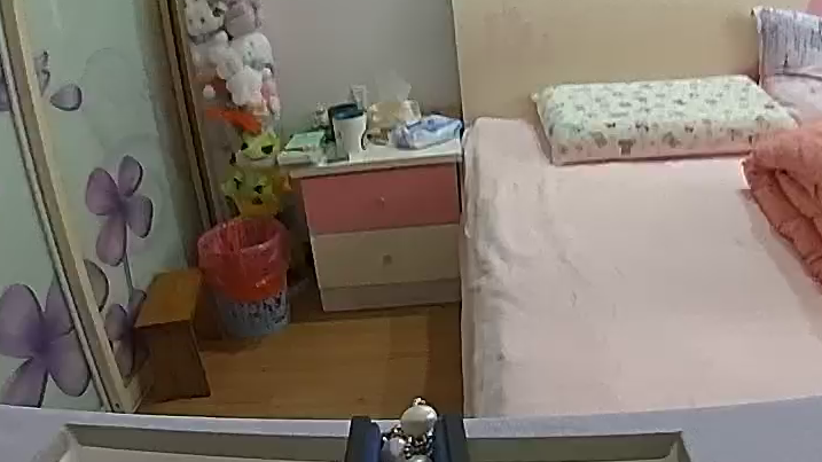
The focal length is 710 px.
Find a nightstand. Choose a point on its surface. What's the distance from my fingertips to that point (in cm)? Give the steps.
Where the fingertips would meet: pixel (413, 455), depth ≈ 12.9 cm
Nightstand: pixel (380, 211), depth ≈ 193.8 cm
Ahead = object depth − fingertip depth = 193.8 − 12.9 = 180.9 cm
Right of the fingertips ≈ -7.7 cm
Down from the fingertips ≈ -17.0 cm
Total distance = √(ahead² + right² + down²) = √(180.9² + (-7.7)² + (-17.0)²) = 181.9 cm
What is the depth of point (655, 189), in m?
1.489
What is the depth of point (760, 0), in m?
1.867
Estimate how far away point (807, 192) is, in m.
1.136
